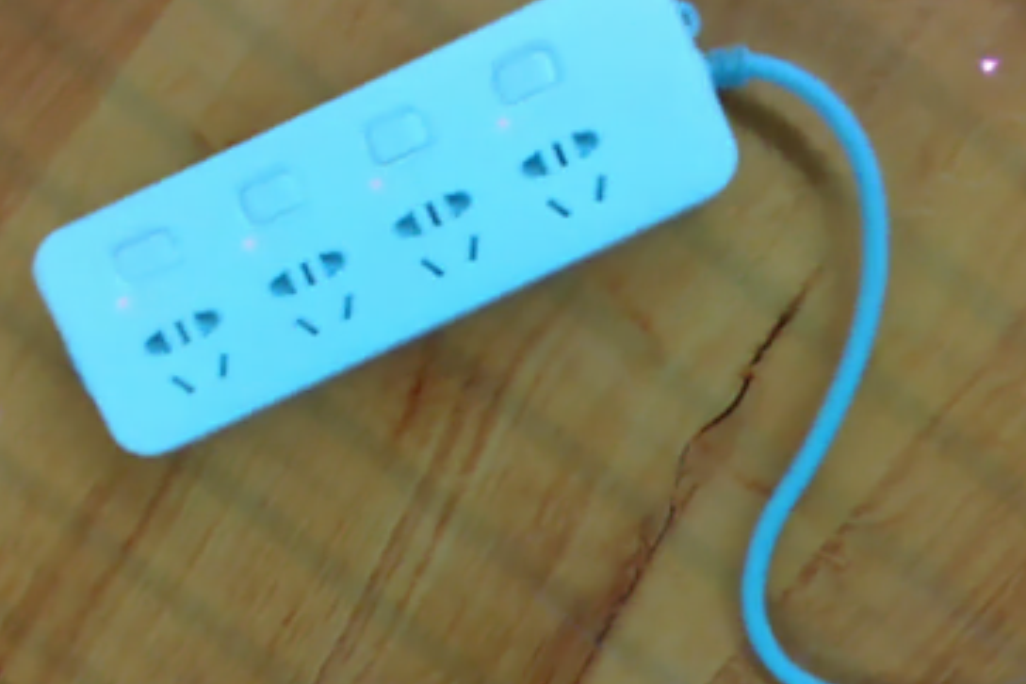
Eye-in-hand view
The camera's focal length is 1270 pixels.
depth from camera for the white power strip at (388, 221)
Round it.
Approximately 39 centimetres
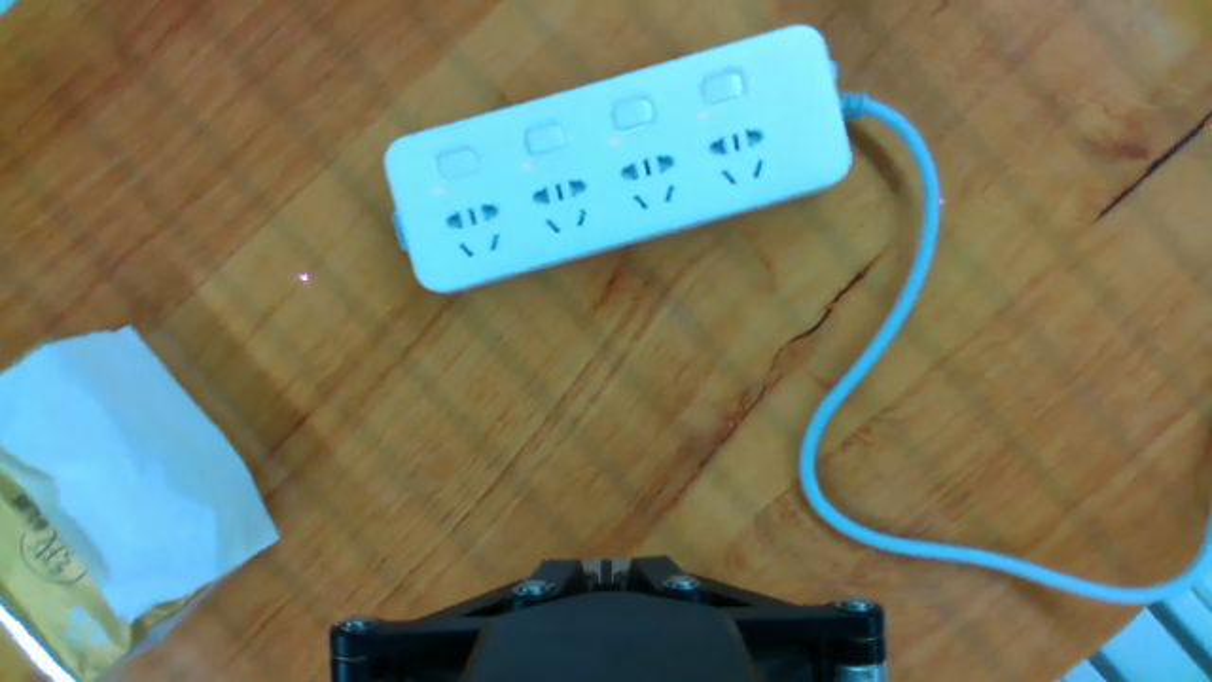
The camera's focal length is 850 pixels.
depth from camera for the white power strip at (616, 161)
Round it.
Approximately 40 centimetres
